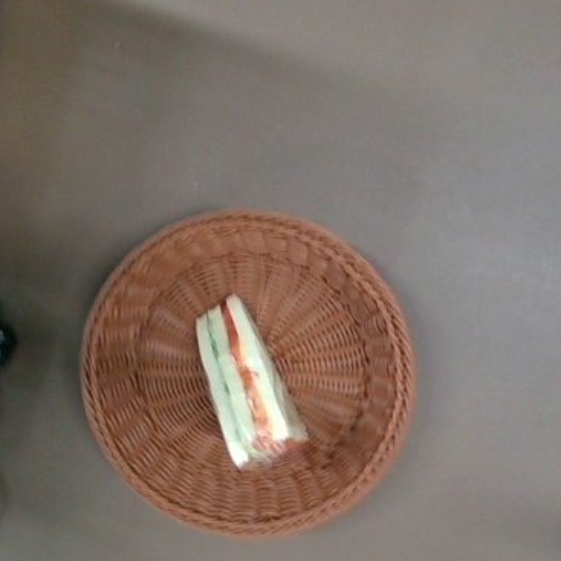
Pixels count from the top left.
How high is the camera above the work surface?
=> 55.7 cm.
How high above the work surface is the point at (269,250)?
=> 1.8 cm.
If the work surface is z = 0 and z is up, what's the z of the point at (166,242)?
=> 5.1 cm.
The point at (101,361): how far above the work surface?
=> 4.9 cm.
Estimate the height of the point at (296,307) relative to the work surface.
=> 1.7 cm.
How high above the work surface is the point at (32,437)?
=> 0.0 cm.
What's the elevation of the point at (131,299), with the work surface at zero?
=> 3.7 cm.
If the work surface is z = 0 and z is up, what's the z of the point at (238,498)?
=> 3.1 cm.
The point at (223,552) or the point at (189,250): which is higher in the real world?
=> The point at (189,250).
